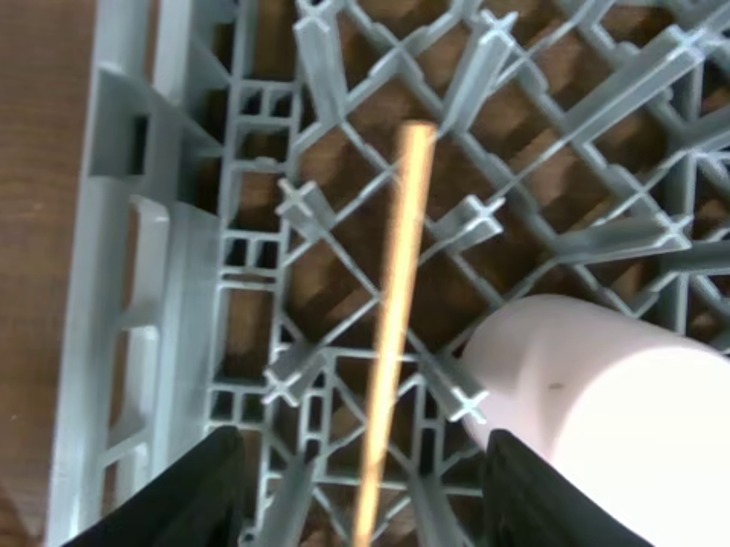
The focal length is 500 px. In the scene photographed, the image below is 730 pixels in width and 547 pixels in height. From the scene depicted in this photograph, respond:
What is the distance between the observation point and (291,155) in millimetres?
221

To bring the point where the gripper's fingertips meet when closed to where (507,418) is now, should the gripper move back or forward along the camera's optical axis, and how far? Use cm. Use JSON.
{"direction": "forward", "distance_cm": 5.2}

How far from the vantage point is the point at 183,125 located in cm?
17.5

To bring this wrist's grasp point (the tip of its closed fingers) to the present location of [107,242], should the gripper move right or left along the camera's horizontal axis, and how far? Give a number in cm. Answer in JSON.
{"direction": "left", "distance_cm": 7.1}

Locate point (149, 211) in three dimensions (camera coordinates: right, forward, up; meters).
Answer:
(-0.073, 0.167, 0.021)

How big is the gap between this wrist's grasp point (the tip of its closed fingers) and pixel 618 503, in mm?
72

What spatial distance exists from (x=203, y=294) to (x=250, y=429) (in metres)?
0.067

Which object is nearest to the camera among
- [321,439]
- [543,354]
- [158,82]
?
[543,354]

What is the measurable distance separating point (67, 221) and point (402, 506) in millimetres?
204

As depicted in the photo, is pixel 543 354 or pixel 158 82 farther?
pixel 158 82

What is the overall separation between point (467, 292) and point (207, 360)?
0.395 feet

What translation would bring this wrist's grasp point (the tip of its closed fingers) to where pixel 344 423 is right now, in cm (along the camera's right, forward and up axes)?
(-0.8, 12.4, -3.2)

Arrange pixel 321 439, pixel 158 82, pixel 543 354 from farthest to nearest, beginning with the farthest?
pixel 321 439 > pixel 158 82 > pixel 543 354

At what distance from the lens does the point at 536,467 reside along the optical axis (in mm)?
75

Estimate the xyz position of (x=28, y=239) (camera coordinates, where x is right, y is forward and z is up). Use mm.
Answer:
(-161, 232, 16)

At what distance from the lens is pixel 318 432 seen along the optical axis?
0.217 meters

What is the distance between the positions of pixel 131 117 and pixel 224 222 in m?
0.074

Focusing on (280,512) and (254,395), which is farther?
(254,395)

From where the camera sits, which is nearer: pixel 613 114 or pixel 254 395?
pixel 613 114

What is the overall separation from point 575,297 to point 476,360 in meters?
0.069

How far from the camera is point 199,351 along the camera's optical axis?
20.1cm

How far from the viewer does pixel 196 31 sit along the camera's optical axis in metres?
0.188

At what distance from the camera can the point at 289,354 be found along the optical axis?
0.183 m

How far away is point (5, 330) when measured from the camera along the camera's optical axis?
0.231 meters

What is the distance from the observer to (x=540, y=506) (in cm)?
6.5

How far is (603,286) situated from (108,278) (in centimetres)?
19.5

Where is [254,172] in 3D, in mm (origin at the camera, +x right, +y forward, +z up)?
(-51, 228, 47)
